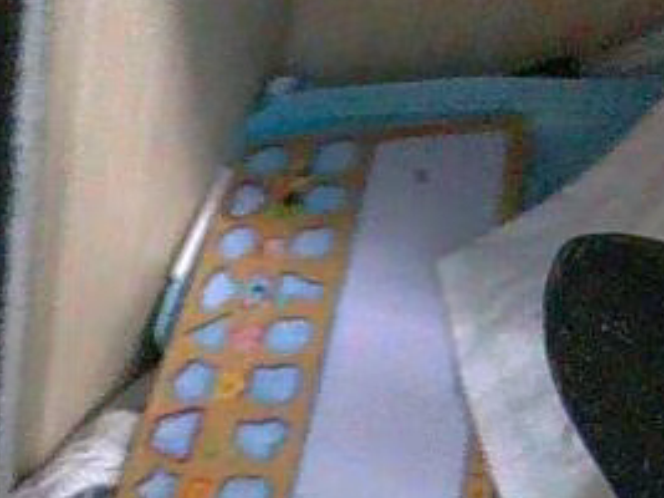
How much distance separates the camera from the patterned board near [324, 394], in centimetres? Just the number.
58.5

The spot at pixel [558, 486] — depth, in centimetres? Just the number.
50.6

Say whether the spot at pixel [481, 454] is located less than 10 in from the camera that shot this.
No

